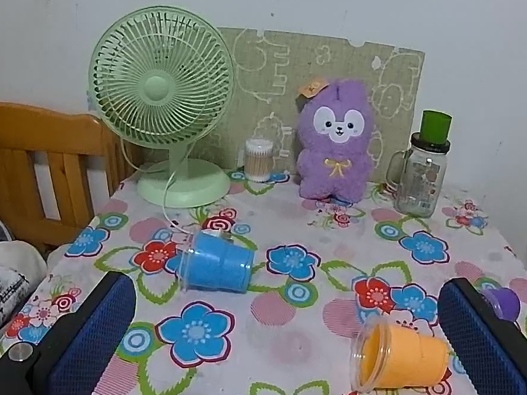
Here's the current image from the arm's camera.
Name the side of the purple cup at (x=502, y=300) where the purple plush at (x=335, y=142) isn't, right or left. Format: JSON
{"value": "right"}
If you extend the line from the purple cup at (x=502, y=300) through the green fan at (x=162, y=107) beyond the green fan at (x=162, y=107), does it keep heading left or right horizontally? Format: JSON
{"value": "left"}
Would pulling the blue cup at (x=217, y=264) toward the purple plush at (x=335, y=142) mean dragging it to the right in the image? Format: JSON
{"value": "yes"}
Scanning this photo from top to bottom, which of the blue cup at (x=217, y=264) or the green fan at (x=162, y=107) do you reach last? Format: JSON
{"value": "the blue cup"}
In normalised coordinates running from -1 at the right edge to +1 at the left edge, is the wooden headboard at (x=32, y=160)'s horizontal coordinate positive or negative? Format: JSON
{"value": "positive"}
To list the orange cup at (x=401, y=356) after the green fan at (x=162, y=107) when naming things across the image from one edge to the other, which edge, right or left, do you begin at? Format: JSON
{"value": "left"}
